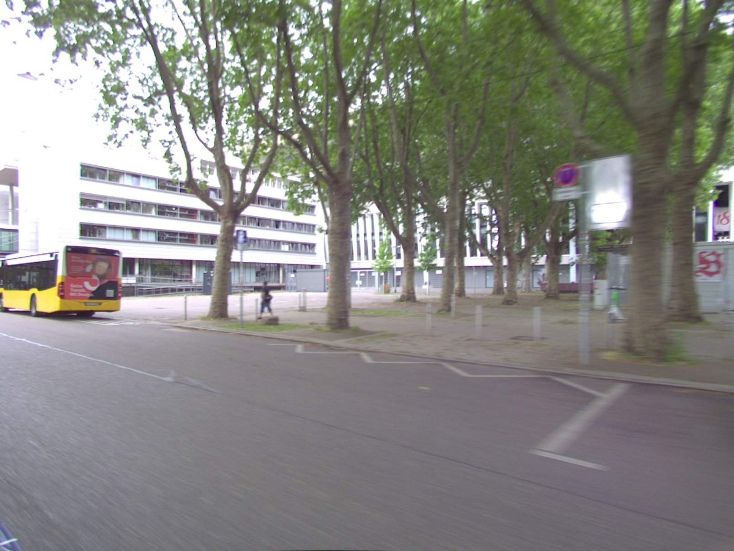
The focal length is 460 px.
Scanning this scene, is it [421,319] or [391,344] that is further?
[421,319]

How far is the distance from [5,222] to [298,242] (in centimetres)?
3880

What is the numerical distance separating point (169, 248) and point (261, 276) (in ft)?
50.5

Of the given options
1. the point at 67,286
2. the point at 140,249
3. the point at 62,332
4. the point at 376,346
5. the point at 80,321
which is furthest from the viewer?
the point at 140,249

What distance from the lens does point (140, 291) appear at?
49519 mm

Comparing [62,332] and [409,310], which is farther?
[409,310]

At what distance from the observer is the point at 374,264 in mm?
76285

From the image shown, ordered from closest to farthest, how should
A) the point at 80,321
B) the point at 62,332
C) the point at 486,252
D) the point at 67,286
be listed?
the point at 62,332, the point at 67,286, the point at 80,321, the point at 486,252

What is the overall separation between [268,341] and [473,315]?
9.69m

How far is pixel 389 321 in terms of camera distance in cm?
1802

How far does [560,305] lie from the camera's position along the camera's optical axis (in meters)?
26.5

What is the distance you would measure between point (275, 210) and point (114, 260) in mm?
45659

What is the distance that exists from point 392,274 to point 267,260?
2060 cm

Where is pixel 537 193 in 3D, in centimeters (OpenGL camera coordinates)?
(1008, 477, -2805)

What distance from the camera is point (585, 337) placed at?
12.9 meters

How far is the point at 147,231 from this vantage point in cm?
4910

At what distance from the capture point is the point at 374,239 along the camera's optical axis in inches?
2987

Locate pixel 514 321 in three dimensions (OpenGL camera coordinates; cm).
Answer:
(533, -162, -1714)

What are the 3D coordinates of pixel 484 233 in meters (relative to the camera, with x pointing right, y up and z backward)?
(9.77, 3.42, -39.13)

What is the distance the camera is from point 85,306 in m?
18.2

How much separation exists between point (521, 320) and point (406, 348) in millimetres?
7943

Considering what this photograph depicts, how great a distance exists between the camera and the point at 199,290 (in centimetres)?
5283

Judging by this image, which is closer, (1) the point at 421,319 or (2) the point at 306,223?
(1) the point at 421,319
